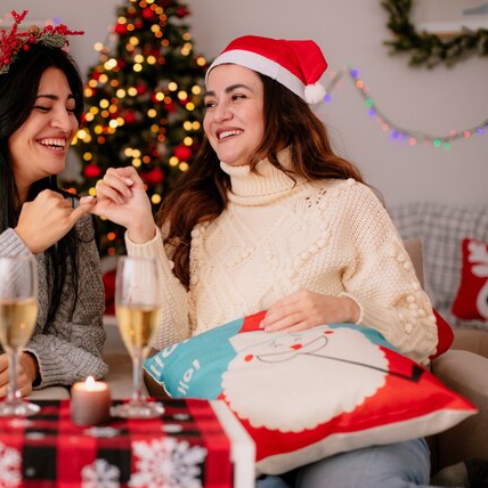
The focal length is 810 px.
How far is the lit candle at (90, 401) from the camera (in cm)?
106.1
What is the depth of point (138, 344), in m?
1.095
